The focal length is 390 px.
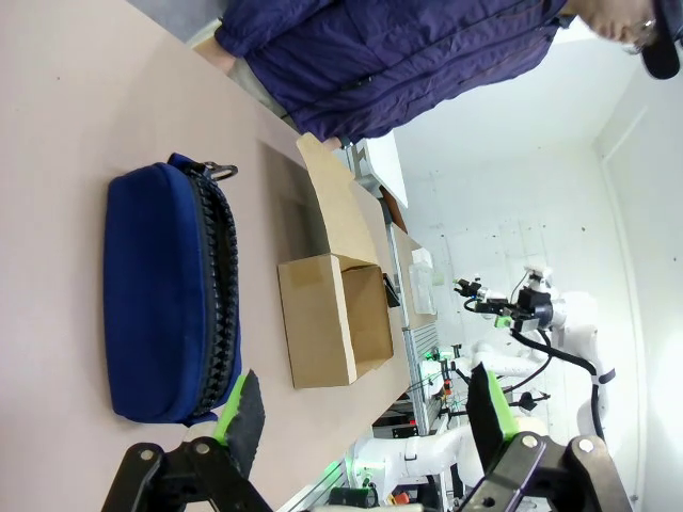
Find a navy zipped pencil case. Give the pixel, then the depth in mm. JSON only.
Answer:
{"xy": [161, 299], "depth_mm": 258}

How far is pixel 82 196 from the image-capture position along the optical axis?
26.9 cm

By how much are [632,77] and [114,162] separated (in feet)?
10.041

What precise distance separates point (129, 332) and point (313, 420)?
0.374 m

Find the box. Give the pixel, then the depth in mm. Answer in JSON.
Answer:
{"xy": [320, 332], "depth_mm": 522}

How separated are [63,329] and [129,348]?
0.055m

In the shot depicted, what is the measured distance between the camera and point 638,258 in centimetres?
268.6

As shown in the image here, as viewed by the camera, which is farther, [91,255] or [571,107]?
[571,107]

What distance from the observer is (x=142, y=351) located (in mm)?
253

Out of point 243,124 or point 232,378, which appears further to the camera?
point 243,124

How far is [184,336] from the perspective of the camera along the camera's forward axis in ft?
0.818

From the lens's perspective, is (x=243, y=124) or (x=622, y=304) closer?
(x=243, y=124)

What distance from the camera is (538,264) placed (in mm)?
3208

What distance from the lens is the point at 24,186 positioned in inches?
8.42

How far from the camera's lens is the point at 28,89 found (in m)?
0.215

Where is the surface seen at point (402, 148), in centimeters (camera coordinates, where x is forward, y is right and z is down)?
(296.9, 48.8, -89.8)

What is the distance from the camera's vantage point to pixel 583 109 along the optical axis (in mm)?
2418

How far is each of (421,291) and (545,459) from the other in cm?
235.9

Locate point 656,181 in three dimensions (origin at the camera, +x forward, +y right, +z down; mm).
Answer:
(2137, 2326, -589)
